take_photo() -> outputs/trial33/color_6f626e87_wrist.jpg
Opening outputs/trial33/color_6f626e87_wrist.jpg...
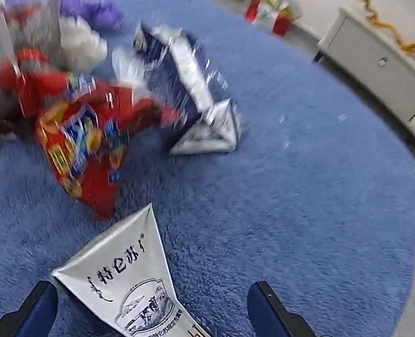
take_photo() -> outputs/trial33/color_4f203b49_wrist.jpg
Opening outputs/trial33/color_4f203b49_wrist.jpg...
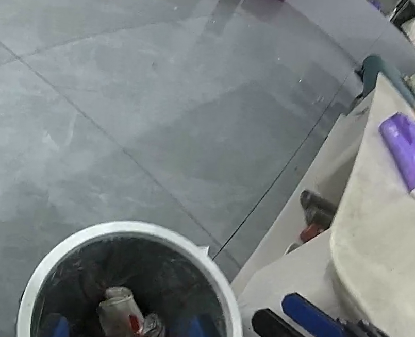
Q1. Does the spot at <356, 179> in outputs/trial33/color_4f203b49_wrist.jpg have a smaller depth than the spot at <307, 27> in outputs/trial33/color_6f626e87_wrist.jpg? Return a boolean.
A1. True

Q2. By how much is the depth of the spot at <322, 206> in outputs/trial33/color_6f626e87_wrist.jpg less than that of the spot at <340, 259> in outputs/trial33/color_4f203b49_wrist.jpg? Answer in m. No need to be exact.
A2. 0.06 m.

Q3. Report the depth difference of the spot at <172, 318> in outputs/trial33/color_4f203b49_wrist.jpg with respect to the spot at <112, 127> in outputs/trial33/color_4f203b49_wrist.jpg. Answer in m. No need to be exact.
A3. -0.37 m.

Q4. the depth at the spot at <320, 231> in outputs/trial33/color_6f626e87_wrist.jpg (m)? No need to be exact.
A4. 0.19 m.

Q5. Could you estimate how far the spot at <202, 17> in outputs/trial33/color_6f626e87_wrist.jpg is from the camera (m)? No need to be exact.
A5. 0.34 m.

